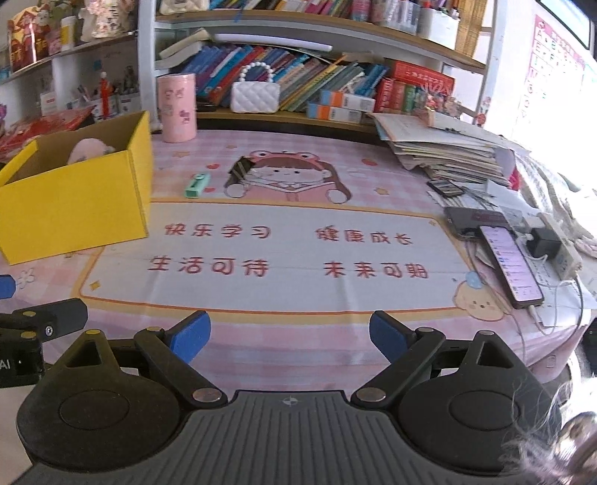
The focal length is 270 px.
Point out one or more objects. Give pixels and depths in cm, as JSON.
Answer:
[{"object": "phone", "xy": [510, 267], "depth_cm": 31.9}]

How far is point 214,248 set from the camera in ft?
1.05

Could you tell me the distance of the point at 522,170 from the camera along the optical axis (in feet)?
2.50

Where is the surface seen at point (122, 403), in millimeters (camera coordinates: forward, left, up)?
(47, 37, -35)

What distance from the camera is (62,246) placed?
273 millimetres

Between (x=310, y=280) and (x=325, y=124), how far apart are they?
0.53 meters

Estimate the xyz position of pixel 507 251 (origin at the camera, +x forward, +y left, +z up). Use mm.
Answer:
(342, -348, -5)

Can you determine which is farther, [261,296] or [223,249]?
[223,249]

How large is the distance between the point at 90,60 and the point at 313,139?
95.5 centimetres

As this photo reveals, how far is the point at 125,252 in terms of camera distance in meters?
0.30

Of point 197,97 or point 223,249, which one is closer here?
point 223,249

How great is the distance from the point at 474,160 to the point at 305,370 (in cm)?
58.4

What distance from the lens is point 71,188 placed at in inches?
9.34

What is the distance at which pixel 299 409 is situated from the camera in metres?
0.05

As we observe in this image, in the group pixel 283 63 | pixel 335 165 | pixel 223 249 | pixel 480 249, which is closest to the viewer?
pixel 223 249

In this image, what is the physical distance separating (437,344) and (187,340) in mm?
92

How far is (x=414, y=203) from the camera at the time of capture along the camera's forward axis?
1.503ft

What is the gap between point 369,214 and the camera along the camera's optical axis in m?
0.41
